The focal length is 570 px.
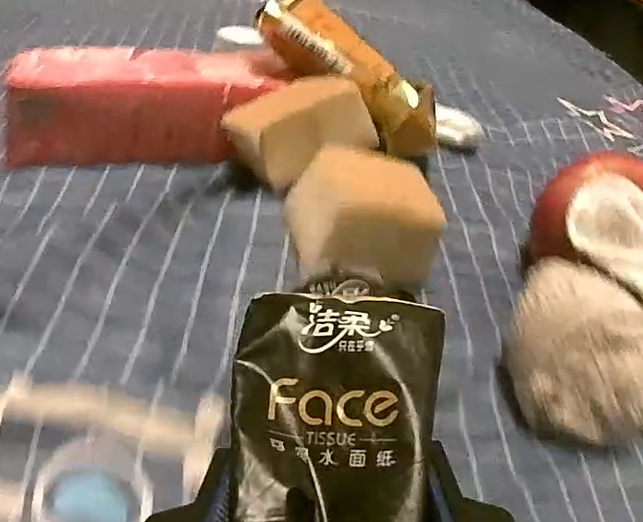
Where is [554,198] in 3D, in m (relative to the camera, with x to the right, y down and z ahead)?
(0.093, -0.027, 0.213)

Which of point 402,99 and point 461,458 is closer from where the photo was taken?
point 461,458

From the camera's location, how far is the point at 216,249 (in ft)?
0.631

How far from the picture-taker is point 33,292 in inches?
6.12

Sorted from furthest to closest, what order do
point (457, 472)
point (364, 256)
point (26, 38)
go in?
point (26, 38) → point (364, 256) → point (457, 472)

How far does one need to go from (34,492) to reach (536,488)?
135 millimetres

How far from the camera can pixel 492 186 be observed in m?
0.279

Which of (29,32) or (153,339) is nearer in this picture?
(153,339)

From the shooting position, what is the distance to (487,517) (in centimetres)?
8.8

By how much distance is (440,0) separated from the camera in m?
0.642

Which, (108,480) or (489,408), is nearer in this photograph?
(108,480)

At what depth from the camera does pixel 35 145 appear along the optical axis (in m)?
0.203

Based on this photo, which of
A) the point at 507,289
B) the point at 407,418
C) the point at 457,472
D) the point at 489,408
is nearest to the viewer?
the point at 407,418

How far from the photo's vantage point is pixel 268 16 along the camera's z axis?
9.34 inches

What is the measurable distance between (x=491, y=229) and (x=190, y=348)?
152 mm

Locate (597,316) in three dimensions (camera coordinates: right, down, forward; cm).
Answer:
(8.3, 1.5, 15.4)

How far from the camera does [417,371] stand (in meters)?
0.123

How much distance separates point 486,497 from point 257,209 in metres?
0.131

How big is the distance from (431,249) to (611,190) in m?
0.073

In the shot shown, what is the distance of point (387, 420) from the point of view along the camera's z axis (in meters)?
0.116

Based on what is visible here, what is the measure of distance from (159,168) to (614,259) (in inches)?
6.92

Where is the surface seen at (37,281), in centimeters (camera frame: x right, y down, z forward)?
(-8.8, 0.4, 15.9)

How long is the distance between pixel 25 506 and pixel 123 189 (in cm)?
12.9
